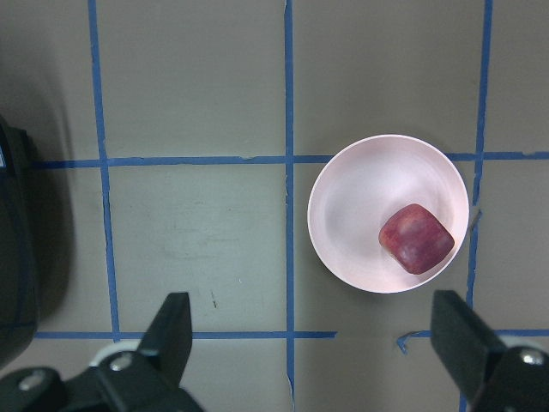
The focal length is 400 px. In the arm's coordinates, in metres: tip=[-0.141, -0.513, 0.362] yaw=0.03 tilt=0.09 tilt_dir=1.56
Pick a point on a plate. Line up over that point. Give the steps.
Plate: pixel (351, 207)
Spot straight below the gripper: (296, 200)
Error right in the image ≈ 0.070 m
Error up in the image ≈ -0.009 m
Image right, in the arm's axes = (cos(yaw), sin(yaw)) = (cos(0.03), sin(0.03)) = (1.000, 0.030)
Image up, in the arm's axes = (-sin(yaw), cos(yaw)) = (-0.030, 1.000)
Move = error right × image right + error up × image up = 0.070 × (1.000, 0.030) + (-0.009) × (-0.030, 1.000) = (0.070, -0.007) m
Target = tip + move = (-0.141, -0.513) + (0.070, -0.007) = (-0.071, -0.520) m
Length of the move = √(0.070² + (-0.007)²) = 0.070 m
Lined up already (within 0.02 m)? 0.070 ≥ 0.02, so no
